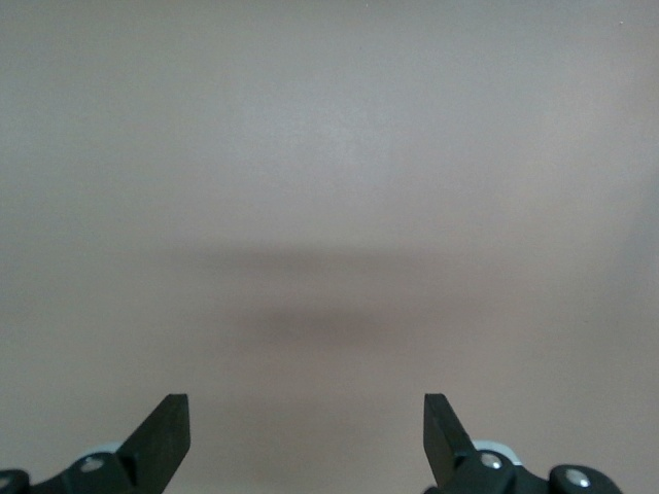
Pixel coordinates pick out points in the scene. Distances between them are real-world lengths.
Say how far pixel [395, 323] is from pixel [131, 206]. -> Looks like 36.2 cm.
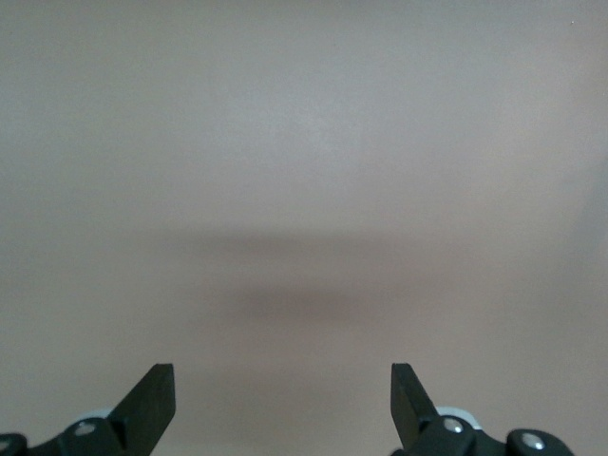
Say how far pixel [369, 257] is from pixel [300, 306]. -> Looks like 12.1 cm.
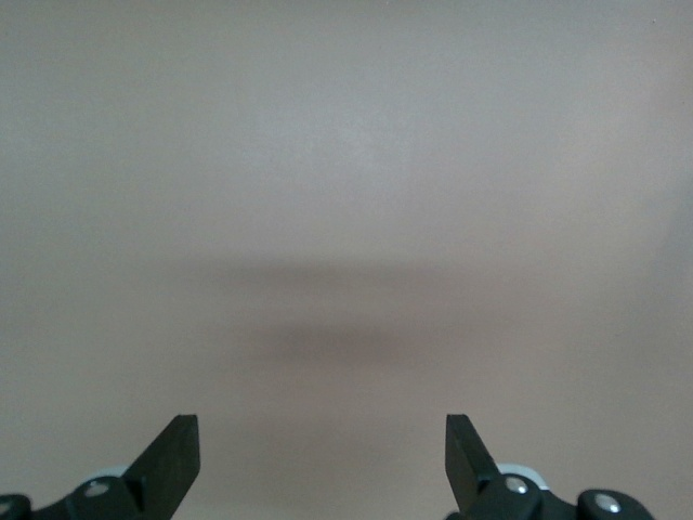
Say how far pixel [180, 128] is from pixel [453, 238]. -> Looks like 34.1 cm.
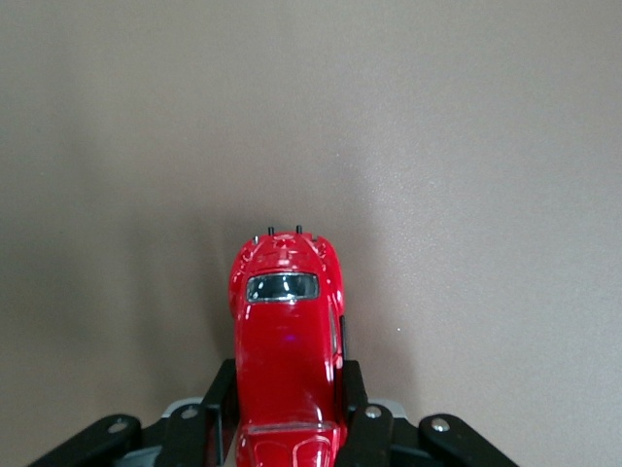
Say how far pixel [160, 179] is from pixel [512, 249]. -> Looks like 14.7 cm.
